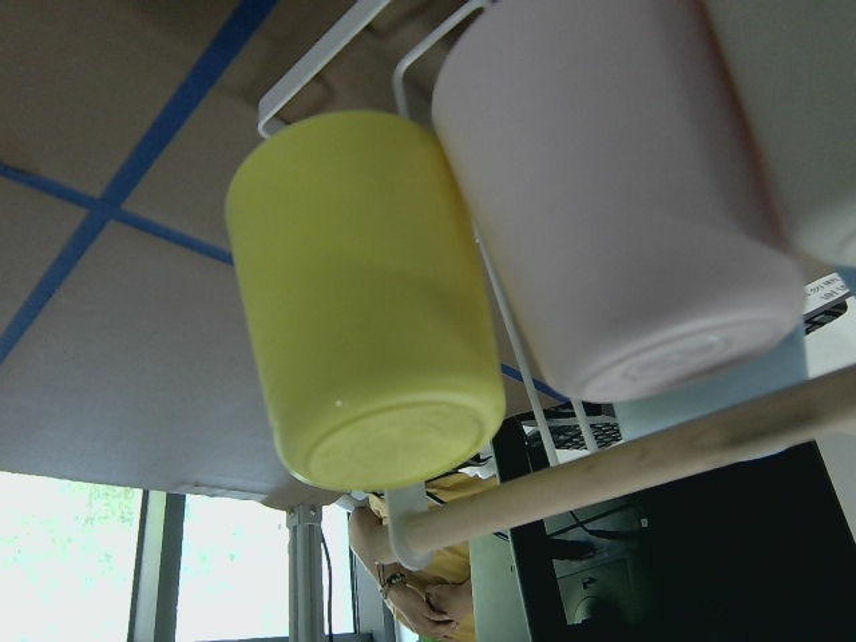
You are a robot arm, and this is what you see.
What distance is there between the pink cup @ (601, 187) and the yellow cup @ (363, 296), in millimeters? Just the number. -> 57
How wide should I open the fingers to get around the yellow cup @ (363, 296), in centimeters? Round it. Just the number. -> 6
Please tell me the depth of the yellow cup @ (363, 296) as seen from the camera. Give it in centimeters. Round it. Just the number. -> 14
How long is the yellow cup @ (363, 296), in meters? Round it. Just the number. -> 0.10
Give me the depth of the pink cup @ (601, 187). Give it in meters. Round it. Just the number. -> 0.12
